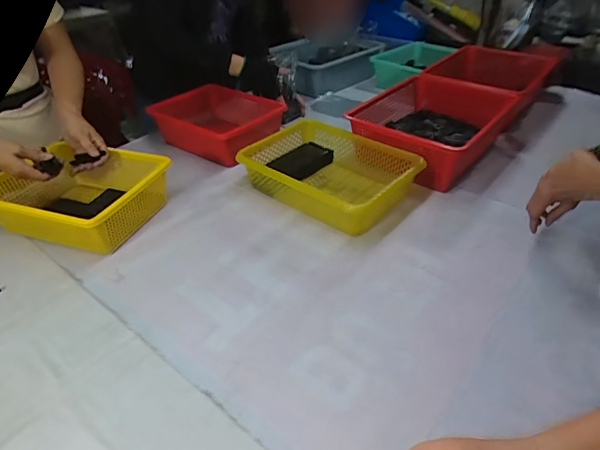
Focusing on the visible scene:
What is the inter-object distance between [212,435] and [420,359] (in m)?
0.293

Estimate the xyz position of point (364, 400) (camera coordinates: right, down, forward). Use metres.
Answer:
(0.086, 0.229, 0.535)

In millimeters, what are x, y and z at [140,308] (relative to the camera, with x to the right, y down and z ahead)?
(-257, 136, 690)

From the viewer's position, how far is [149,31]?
1117mm

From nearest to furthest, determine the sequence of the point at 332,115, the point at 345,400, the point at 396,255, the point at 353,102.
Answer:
1. the point at 345,400
2. the point at 396,255
3. the point at 332,115
4. the point at 353,102

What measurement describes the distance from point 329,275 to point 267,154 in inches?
17.35

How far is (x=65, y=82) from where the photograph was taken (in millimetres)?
926

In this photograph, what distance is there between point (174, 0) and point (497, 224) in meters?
0.932

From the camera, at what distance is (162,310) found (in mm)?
683

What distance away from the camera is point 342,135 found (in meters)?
1.014

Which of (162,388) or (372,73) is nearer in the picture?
(162,388)

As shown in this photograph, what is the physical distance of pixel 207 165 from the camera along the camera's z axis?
107.9 cm

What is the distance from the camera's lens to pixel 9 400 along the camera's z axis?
22.38 inches

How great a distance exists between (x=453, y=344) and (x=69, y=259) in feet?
2.316

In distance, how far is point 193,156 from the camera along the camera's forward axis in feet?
3.681

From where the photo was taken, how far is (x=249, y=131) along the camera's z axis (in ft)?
3.395

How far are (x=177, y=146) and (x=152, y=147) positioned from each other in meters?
0.116

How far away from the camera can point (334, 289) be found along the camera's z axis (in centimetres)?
69.4

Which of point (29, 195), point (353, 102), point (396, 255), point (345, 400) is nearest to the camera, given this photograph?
point (345, 400)

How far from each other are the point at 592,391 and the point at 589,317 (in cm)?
14.5

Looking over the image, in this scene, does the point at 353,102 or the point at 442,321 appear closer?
the point at 442,321

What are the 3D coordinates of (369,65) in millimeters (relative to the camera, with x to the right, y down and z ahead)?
(238, -543, 1394)

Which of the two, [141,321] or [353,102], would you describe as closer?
[141,321]
